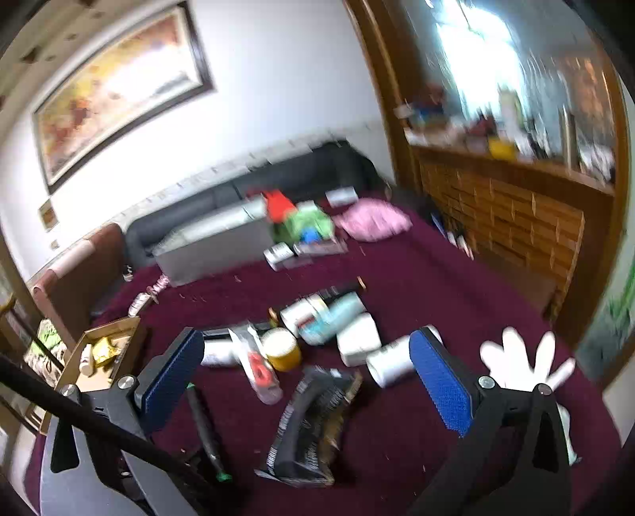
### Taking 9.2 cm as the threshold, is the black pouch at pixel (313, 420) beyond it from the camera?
yes

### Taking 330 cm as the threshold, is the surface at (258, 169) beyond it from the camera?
no

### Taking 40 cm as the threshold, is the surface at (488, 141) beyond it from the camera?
yes

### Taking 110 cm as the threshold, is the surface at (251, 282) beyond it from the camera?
no

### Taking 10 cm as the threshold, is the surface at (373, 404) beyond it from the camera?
yes

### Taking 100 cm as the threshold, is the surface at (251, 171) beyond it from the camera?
yes

